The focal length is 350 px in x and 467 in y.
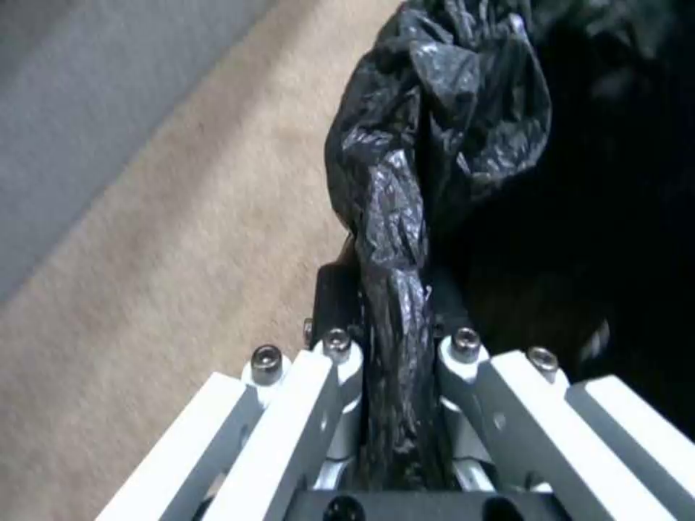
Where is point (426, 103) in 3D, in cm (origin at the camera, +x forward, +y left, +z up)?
(12.1, -2.7, 4.1)

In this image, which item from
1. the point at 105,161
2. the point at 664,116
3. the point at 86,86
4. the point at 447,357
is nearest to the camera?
the point at 447,357

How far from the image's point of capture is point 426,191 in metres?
0.126

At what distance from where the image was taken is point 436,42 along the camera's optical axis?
0.125 m

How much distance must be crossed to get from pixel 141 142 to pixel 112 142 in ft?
0.102

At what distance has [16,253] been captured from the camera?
0.895ft

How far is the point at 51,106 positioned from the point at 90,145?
4.2 centimetres

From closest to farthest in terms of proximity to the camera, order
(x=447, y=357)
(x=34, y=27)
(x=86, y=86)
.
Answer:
(x=447, y=357) < (x=34, y=27) < (x=86, y=86)

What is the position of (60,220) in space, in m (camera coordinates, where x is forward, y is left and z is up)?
(0.296, 0.242, 0.026)

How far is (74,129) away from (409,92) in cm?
28.2

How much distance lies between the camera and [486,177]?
0.418ft

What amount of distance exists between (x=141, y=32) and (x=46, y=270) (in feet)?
0.581

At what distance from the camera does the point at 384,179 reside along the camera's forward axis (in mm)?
113

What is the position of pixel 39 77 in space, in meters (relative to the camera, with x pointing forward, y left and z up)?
(0.237, 0.209, 0.093)

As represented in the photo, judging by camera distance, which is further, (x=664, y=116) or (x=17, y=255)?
(x=17, y=255)

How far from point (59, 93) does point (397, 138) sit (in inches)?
10.57

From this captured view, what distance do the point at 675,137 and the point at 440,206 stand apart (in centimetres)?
11.4

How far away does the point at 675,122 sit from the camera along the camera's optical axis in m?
0.151

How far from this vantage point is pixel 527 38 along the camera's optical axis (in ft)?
0.423

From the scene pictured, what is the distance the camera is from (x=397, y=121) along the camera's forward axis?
0.396 ft

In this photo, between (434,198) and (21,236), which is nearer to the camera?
(434,198)

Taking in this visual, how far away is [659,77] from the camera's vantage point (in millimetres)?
148

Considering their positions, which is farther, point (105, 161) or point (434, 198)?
point (105, 161)
